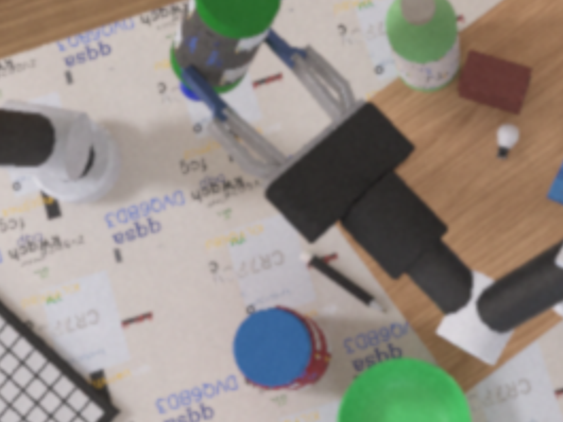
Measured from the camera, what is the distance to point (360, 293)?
1268 mm

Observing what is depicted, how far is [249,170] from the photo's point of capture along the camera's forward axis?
3.423 feet

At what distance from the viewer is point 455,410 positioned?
4.044ft

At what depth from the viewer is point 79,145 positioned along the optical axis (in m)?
1.225

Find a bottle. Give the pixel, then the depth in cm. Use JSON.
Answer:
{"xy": [423, 39], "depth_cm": 114.9}
